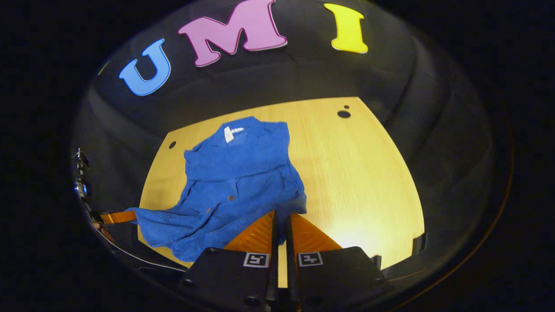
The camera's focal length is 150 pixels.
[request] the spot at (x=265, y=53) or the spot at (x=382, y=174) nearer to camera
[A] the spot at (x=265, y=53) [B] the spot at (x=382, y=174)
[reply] B
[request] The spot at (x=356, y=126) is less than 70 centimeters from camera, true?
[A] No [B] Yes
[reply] B
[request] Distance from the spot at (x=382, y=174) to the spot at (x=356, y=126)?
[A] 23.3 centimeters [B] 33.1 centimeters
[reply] A
